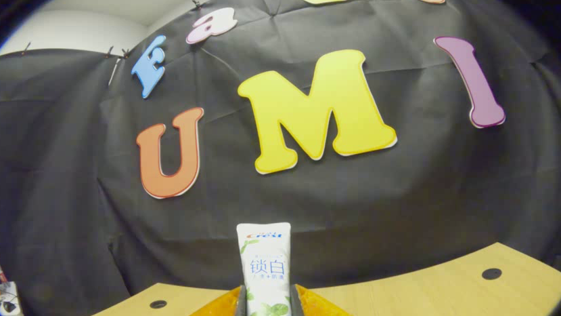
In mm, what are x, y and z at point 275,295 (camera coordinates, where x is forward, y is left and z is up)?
(103, 2, -90)

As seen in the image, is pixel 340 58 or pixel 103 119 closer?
pixel 340 58

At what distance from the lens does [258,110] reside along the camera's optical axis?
1.890 feet

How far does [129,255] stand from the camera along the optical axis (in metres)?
0.646

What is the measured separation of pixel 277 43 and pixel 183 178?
564 millimetres

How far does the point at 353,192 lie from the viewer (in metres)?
0.460

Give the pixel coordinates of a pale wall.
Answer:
[69, 30]

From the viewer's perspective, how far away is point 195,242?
546mm

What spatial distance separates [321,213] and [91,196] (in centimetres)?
102.3

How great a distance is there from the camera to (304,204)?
0.483 m

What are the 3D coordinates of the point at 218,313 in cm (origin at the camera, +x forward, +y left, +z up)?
(8.1, 3.2, -8.9)

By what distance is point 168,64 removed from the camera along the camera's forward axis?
0.784 meters

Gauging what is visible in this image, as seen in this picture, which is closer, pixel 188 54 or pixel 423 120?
pixel 423 120

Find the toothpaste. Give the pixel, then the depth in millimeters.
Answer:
[267, 299], 100 millimeters

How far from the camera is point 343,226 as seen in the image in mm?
454

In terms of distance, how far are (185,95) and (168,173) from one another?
316 millimetres

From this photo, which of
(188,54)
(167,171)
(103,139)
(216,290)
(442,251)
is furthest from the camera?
(103,139)

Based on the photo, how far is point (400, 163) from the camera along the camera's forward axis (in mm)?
434

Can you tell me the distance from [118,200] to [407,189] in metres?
0.999
